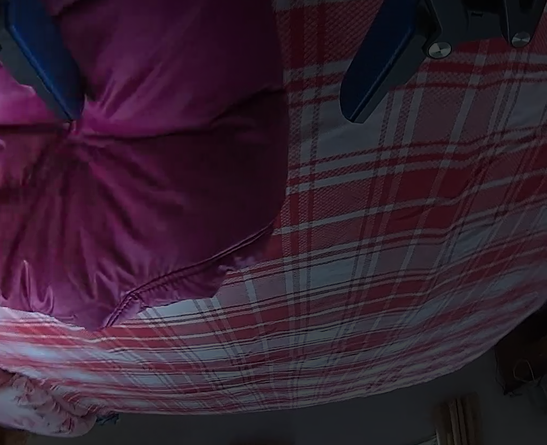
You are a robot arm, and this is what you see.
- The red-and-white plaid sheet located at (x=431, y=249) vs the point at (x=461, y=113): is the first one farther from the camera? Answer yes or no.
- yes
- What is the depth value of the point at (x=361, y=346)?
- 48.6 cm
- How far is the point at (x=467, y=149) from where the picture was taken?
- 19.4 cm
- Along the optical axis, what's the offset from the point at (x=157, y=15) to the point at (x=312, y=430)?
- 154.2 cm
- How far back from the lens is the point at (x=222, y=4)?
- 8.3 cm
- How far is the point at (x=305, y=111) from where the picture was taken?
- 15.9 cm
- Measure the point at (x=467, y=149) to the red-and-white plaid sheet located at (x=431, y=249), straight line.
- 11.6 cm
